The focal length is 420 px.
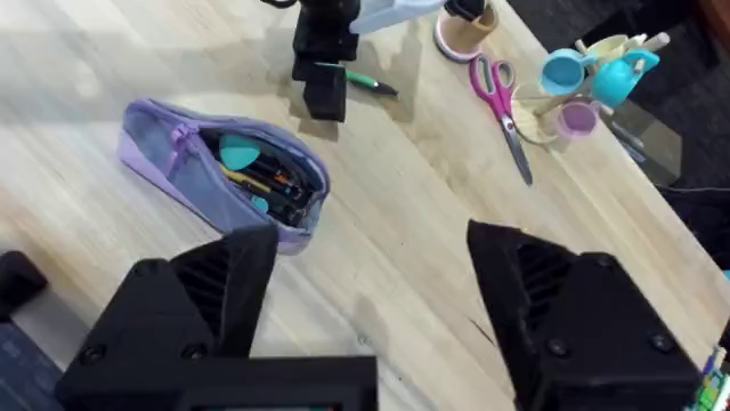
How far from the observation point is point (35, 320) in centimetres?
38.9

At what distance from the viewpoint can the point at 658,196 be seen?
2.324 feet

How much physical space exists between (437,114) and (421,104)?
0.090ft

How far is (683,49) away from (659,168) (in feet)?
2.91

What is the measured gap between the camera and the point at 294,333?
467mm

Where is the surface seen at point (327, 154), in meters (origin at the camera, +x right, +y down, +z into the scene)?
(-0.053, -0.056, 0.523)

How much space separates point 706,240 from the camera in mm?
2039

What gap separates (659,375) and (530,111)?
1.987ft

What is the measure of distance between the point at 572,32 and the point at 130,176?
2.15 metres

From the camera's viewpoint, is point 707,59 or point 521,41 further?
point 707,59

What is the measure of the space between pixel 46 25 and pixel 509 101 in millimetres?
587

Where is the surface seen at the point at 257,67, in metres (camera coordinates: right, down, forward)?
(-0.139, -0.162, 0.514)

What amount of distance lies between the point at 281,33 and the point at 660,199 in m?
0.67

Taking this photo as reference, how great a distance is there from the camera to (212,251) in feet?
0.48

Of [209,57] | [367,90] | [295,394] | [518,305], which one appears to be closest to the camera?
[295,394]

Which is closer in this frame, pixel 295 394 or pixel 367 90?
pixel 295 394

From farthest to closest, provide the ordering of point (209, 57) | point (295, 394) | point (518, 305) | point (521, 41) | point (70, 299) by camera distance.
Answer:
point (521, 41) → point (209, 57) → point (70, 299) → point (518, 305) → point (295, 394)

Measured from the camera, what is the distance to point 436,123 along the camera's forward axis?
588 millimetres

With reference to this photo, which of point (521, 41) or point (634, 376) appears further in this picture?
point (521, 41)

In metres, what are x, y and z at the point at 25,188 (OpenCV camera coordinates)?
(-0.337, -0.010, 0.408)

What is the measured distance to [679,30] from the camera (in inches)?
91.69

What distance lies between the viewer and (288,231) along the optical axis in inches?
15.60

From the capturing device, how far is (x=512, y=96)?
25.20 inches
